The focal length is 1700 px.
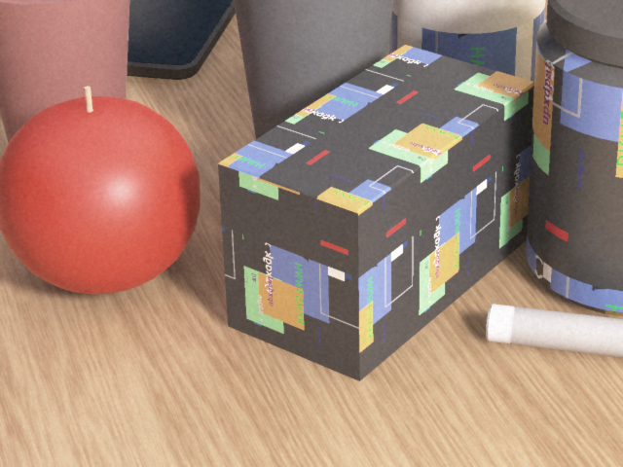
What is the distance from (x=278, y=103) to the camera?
2.440ft

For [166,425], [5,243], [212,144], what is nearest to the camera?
[166,425]

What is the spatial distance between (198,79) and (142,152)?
0.693 ft

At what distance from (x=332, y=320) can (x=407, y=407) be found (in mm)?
43

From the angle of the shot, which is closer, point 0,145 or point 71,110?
point 71,110

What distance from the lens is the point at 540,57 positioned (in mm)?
648

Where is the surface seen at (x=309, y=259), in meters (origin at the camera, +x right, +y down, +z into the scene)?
(-0.001, 0.010, 0.630)

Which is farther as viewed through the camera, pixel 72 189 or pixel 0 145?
pixel 0 145

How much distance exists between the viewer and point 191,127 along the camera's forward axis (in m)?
0.822

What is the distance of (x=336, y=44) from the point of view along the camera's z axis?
0.722 metres

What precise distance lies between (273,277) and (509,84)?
0.128 m

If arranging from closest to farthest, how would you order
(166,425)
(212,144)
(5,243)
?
(166,425)
(5,243)
(212,144)

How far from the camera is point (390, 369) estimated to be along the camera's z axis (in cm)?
65.0

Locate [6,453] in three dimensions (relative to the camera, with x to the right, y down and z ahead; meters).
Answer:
(-0.110, 0.079, 0.611)

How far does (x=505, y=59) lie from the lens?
2.577 ft

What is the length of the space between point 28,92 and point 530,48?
23.2cm

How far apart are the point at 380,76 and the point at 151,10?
26.1 cm

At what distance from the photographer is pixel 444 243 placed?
0.664 metres

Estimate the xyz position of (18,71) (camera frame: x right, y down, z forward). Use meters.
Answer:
(-0.128, -0.071, 0.744)

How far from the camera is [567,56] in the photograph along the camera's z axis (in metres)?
0.635

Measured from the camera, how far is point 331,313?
2.084 ft

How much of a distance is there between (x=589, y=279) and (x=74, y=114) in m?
0.213
